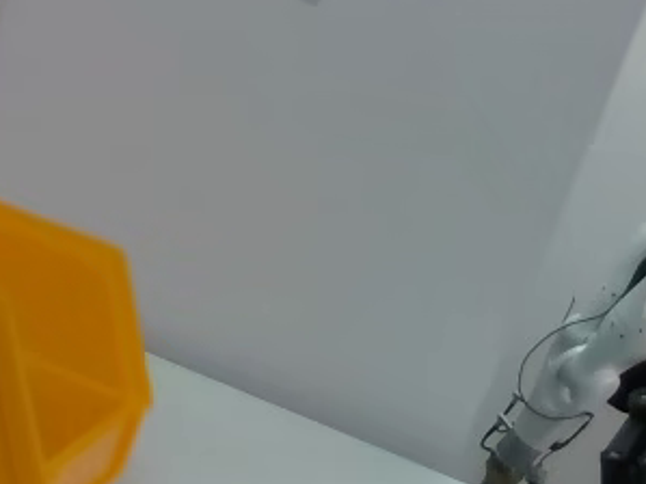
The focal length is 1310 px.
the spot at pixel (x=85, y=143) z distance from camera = 89.0 centimetres
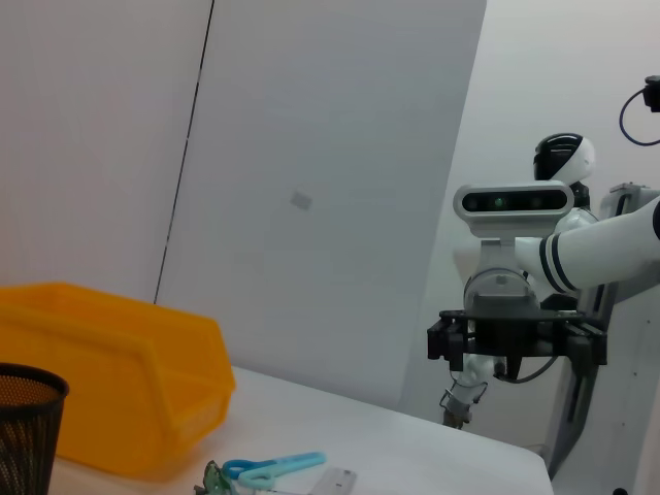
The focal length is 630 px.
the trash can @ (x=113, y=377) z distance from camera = 50.5 centimetres
